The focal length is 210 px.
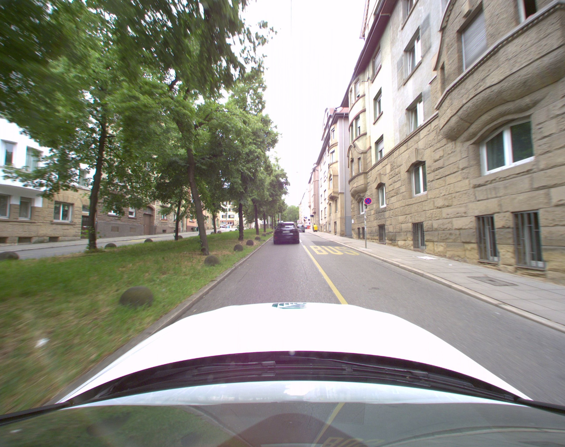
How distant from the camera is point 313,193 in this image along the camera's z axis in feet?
164

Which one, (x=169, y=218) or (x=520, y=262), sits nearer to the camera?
(x=520, y=262)

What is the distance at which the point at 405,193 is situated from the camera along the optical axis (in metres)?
11.5

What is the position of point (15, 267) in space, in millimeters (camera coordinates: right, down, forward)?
(-7148, 1188, 5576)

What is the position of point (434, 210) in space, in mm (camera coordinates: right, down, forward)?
(6410, -496, 9134)

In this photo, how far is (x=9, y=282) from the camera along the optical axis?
4.34 m

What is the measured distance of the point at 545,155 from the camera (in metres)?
5.21

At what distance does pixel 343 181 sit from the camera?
2656 cm

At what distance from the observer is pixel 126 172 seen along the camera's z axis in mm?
9721

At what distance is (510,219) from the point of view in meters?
6.09

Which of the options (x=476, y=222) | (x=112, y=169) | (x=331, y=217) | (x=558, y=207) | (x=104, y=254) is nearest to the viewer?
(x=558, y=207)

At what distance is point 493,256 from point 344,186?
2038 centimetres

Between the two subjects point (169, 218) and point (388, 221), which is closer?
point (388, 221)

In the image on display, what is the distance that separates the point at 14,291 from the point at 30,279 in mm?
983

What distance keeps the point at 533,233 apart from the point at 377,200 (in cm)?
982

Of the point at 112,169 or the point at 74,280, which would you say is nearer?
the point at 74,280

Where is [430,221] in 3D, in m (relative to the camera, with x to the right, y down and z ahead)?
(6.43, -0.02, 9.44)

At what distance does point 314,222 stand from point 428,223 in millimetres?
43335

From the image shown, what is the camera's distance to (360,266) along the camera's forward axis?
7.49 meters

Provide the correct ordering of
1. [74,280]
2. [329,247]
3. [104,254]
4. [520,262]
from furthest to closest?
[329,247] > [104,254] > [520,262] > [74,280]

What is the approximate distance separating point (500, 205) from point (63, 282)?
11424 mm

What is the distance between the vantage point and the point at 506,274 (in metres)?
5.86

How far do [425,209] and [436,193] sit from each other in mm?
951
